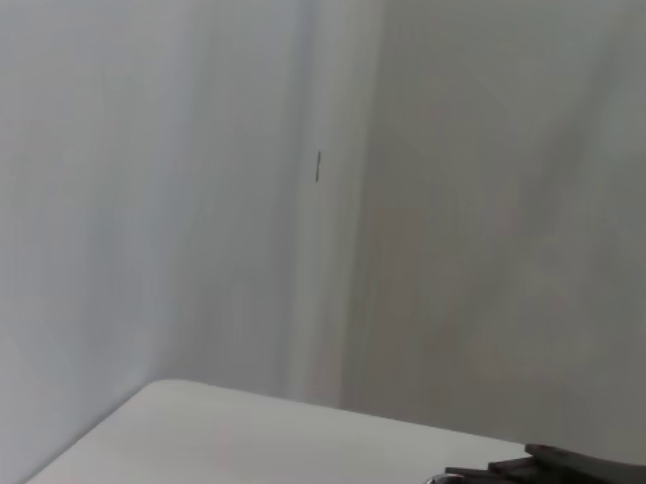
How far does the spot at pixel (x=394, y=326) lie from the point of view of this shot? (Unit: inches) Approx. 64.9 in.
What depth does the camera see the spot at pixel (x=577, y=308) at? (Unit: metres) Approx. 1.598 m.
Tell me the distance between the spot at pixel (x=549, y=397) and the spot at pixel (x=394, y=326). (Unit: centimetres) Approx. 33.5 cm.
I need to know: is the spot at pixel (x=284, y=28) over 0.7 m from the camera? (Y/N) Y.
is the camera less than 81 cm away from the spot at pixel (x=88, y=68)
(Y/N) Y.
